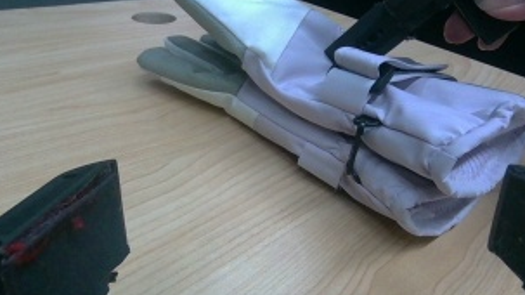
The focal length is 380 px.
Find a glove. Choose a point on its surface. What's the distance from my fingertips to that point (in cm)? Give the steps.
Where the fingertips would meet: at (304, 188), depth ≈ 11.4 cm
Glove: at (451, 129), depth ≈ 15.5 cm
Ahead = object depth − fingertip depth = 15.5 − 11.4 = 4.1 cm
Right of the fingertips ≈ 6.5 cm
Down from the fingertips ≈ -2.2 cm
Distance = √(ahead² + right² + down²) = √(4.1² + 6.5² + (-2.2)²) = 8.0 cm
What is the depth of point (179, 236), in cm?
17.1
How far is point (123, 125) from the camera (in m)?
0.241
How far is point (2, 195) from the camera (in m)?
0.179
